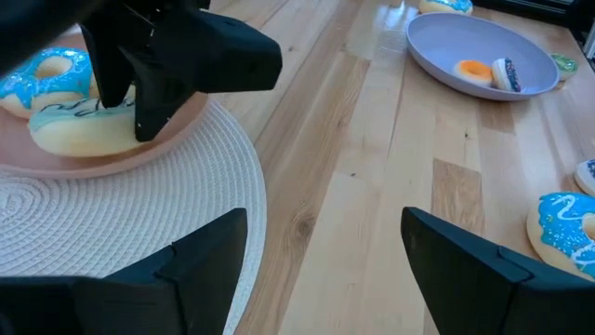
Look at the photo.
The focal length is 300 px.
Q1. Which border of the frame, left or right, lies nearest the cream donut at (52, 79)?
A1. Left

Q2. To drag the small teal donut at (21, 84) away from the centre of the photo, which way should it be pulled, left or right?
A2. Left

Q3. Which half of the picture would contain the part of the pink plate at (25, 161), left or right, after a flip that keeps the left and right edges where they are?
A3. Left

